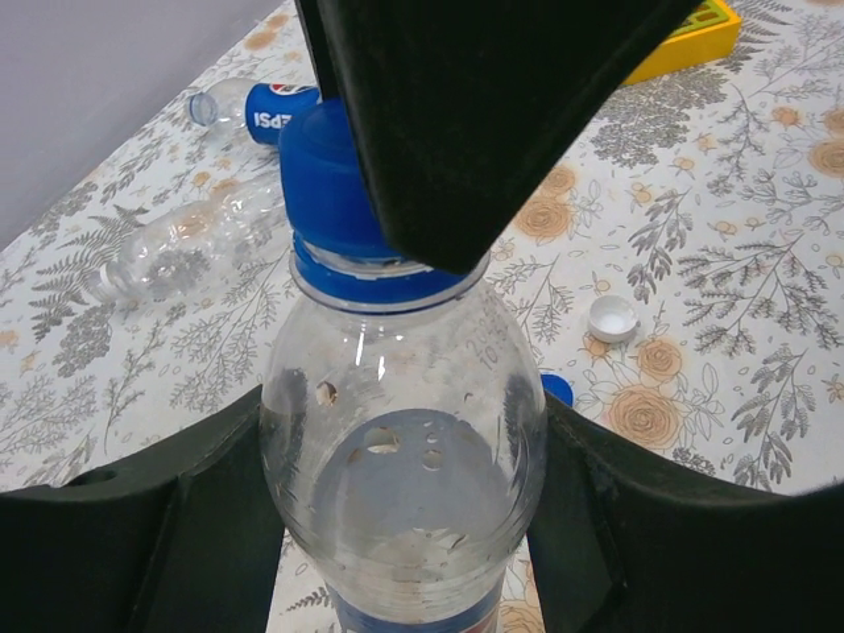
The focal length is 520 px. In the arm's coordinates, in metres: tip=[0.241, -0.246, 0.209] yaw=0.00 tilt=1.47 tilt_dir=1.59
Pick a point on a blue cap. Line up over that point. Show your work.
Blue cap: pixel (330, 210)
Going straight down, the gripper lands at: (406, 383)
Gap right in the picture ≈ 0.007 m (measured in the arm's xy plane; from this camera angle, the point appears left of the landing spot)
Gap up in the picture ≈ -0.019 m (measured in the arm's xy plane; from this camera angle, the point appears above the landing spot)
Picture right, in the arm's axes = (cos(yaw), sin(yaw)) = (cos(0.00), sin(0.00)) = (1.000, 0.000)
Picture up, in the arm's axes = (-sin(yaw), cos(yaw)) = (0.000, 1.000)
Move = gap right * picture right + gap up * picture up = 0.007 * (1.000, 0.000) + (-0.019) * (0.000, 1.000) = (0.007, -0.019) m
Target = tip + move = (0.241, -0.246) + (0.007, -0.019) = (0.248, -0.265) m
Distance to move = sqrt(0.007^2 + (-0.019)^2) = 0.02025 m
Lined up already (within 0.02 m)? 0.02025 >= 0.02, so no
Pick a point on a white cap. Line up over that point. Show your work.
White cap: pixel (613, 322)
Going straight down, the gripper lands at: (406, 383)
Gap right in the picture ≈ 0.103 m
Gap up in the picture ≈ 0.123 m
Picture right, in the arm's axes = (cos(yaw), sin(yaw)) = (cos(0.00), sin(0.00)) = (1.000, 0.000)
Picture up, in the arm's axes = (-sin(yaw), cos(yaw)) = (0.000, 1.000)
Move = gap right * picture right + gap up * picture up = 0.103 * (1.000, 0.000) + 0.123 * (0.000, 1.000) = (0.103, 0.123) m
Target = tip + move = (0.241, -0.246) + (0.103, 0.123) = (0.344, -0.123) m
Distance to move = sqrt(0.103^2 + 0.123^2) = 0.160 m
Lined up already (within 0.02 m)? 0.160 >= 0.02, so no
